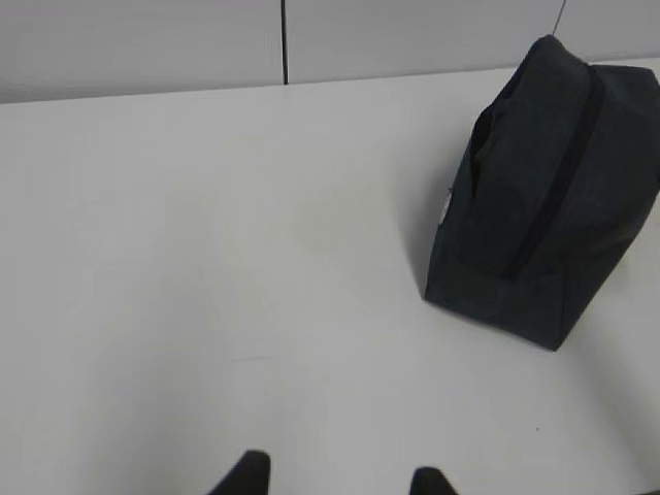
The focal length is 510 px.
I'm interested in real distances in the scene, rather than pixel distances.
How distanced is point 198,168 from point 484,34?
42.5 cm

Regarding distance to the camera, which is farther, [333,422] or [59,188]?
[59,188]

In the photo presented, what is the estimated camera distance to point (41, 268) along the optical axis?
48.3 centimetres

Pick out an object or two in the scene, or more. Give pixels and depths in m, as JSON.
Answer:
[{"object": "lunch bag", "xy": [547, 196], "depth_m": 0.352}]

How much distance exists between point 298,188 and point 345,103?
167mm

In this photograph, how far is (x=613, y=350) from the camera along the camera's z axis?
0.431 meters

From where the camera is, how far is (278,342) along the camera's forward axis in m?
0.433

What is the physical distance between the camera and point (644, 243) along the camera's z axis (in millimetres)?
508

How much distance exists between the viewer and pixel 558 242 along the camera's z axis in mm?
367

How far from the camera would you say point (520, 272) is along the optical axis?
1.285 ft

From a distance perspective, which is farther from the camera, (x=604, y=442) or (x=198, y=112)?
(x=198, y=112)

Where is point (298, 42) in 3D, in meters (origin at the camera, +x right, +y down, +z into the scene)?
(-0.041, -0.246, 0.668)

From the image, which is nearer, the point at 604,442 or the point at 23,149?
the point at 604,442

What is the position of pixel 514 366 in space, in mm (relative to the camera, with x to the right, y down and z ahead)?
(152, 112, 422)

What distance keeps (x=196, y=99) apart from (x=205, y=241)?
0.821 ft

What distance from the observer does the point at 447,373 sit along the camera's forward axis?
1.365 ft

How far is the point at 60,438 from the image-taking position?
0.377 m

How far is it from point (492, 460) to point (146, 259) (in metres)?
0.347
